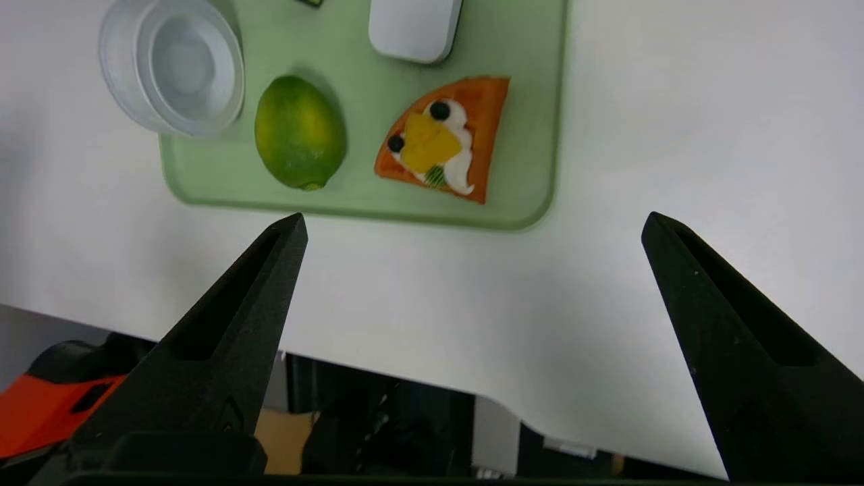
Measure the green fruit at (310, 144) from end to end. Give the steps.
Real span ~ 7.4 cm
Edge pixels: (259, 102), (338, 168)
Span in pixels = sqrt((338 - 259)**2 + (168 - 102)**2) = 103 px
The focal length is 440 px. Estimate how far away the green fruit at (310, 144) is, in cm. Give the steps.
Depth = focal length * real span / span in pixels = 440 * 7.4 / 103 = 31.6 cm
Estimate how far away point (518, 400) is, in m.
0.355
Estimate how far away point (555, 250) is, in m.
0.321
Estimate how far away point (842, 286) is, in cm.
26.3
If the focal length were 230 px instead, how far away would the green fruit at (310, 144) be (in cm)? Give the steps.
Depth = focal length * real span / span in pixels = 230 * 7.4 / 103 = 16.5 cm
